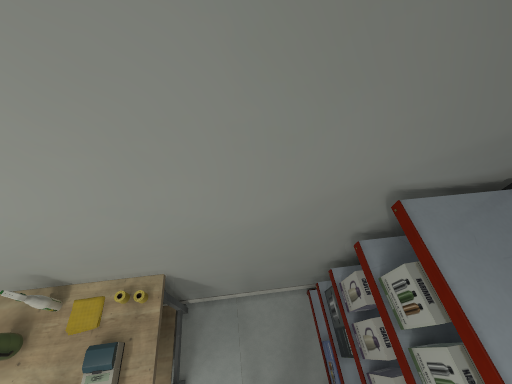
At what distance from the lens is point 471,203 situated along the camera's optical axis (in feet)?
2.69

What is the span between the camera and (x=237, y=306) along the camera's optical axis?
2.06 metres

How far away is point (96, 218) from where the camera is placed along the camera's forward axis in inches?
31.00

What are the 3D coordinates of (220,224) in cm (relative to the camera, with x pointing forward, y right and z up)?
(93.5, -14.5, -13.3)

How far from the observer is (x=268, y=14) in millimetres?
369

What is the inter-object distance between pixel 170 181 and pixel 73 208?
34.0cm

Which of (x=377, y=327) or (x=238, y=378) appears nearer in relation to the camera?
(x=377, y=327)

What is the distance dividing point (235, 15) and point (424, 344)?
121.9cm

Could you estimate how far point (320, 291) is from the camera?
1.74 meters

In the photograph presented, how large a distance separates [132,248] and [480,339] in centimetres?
120.7

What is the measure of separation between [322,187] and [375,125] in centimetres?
27.2

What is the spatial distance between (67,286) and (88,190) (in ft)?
3.29

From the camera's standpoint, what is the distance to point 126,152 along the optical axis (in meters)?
0.56

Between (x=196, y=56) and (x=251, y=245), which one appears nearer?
(x=196, y=56)

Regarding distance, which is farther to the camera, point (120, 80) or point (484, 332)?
point (484, 332)

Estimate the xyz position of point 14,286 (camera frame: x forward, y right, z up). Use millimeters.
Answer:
(1221, -1287, -504)

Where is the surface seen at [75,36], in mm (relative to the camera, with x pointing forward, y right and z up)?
(361, -284, 245)

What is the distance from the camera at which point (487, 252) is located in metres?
0.72

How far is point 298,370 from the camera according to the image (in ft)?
5.95

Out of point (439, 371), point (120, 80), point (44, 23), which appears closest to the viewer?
point (44, 23)

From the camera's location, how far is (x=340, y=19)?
0.39 metres

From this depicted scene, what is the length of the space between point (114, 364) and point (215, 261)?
0.62 m

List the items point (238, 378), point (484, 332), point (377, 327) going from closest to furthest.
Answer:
point (484, 332) → point (377, 327) → point (238, 378)
